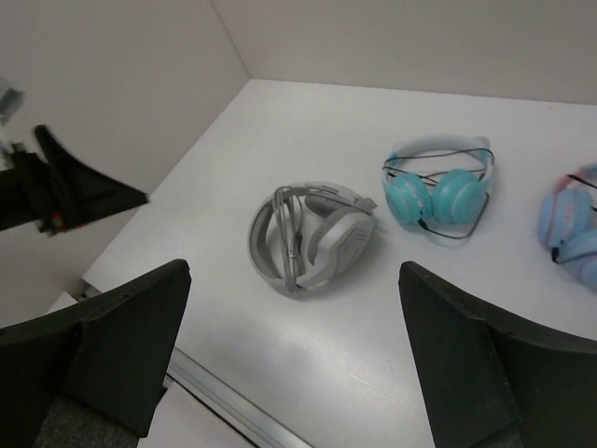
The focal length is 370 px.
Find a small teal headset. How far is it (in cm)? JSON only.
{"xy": [459, 198], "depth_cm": 53.6}
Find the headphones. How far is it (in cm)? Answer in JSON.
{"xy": [339, 242], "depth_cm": 54.0}
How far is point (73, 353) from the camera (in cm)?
7.7
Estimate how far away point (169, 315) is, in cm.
12.9
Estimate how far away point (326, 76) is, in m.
0.906
